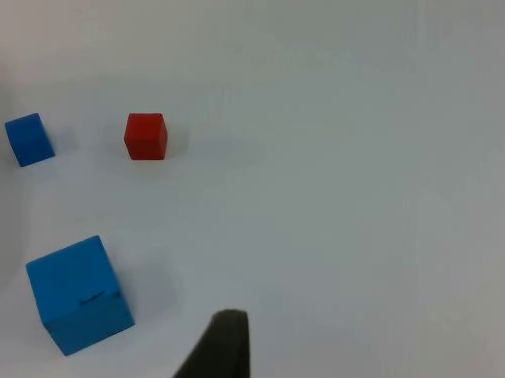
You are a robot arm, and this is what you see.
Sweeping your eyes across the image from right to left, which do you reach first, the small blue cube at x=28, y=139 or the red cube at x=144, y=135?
The red cube

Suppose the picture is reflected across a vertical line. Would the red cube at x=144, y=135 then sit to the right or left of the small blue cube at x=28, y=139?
Left

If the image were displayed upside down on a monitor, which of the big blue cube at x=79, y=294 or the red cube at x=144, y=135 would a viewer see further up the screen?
The big blue cube

